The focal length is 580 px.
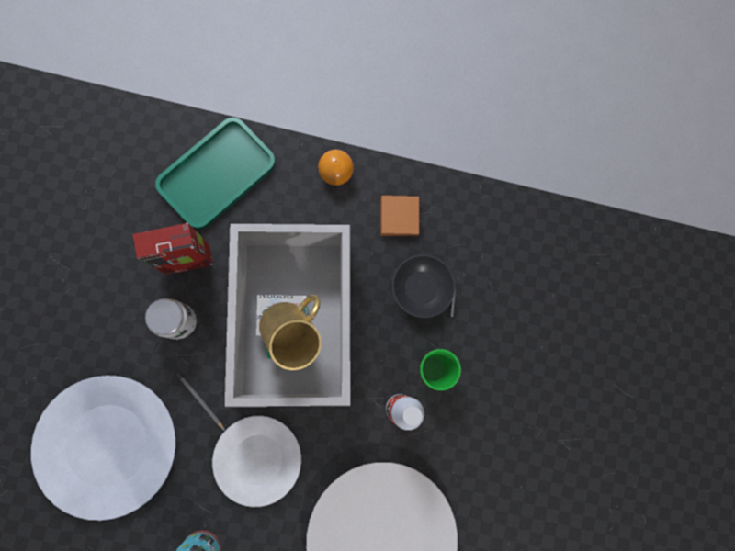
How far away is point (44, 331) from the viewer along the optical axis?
41.25 inches

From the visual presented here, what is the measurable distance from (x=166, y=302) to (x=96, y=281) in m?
0.19

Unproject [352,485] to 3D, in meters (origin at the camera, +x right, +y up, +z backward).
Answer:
(-0.027, -0.371, -1.031)

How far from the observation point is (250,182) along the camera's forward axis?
1097 millimetres

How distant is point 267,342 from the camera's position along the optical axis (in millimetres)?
895

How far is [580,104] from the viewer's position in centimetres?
214.8

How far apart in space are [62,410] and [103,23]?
5.225ft

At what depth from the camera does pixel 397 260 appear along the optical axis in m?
1.11

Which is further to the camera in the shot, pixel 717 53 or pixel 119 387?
pixel 717 53

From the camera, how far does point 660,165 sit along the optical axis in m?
2.13

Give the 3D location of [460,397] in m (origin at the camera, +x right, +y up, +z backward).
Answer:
(0.173, -0.226, -1.082)

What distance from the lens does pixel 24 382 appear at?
103.2 centimetres

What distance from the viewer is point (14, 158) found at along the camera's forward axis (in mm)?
1092

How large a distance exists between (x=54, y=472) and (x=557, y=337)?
3.055 ft

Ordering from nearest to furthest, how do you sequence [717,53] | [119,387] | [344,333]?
1. [344,333]
2. [119,387]
3. [717,53]

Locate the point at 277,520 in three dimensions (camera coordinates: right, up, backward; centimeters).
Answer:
(-15.7, -43.0, -102.7)

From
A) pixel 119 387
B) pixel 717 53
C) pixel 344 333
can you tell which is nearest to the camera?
pixel 344 333

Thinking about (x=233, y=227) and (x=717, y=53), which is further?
(x=717, y=53)

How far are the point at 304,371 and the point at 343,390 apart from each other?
0.14 m

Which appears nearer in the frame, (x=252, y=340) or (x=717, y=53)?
(x=252, y=340)

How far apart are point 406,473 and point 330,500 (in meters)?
0.14

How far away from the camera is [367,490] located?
3.406 feet

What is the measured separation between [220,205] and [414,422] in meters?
0.54
